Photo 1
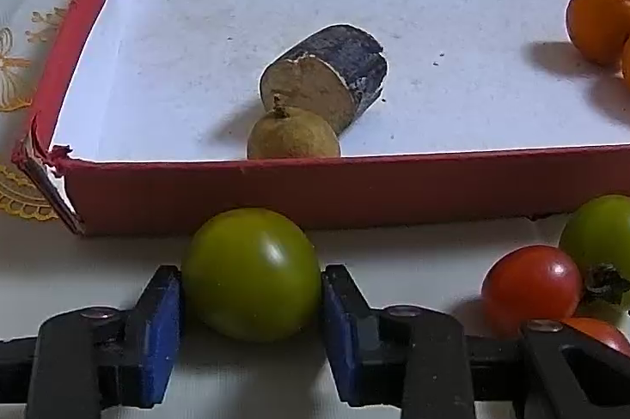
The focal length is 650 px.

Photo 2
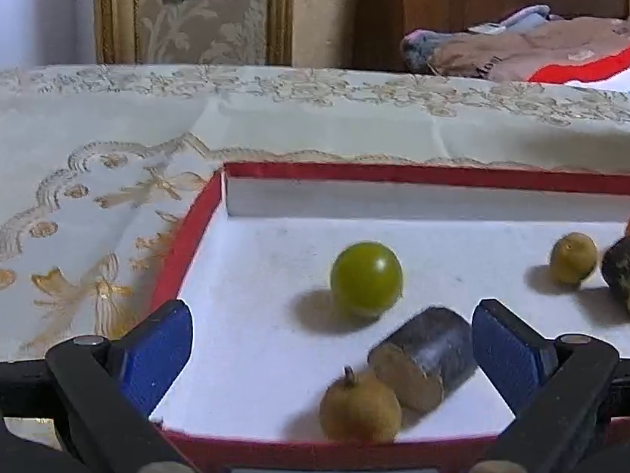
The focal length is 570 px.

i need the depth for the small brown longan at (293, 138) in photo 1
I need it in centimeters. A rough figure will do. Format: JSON {"estimate_cm": 19}
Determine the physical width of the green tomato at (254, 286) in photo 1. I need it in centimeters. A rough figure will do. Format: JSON {"estimate_cm": 3}
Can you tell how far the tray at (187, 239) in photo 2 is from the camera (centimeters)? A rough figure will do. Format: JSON {"estimate_cm": 27}
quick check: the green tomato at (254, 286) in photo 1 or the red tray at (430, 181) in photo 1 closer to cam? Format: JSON {"estimate": "green tomato"}
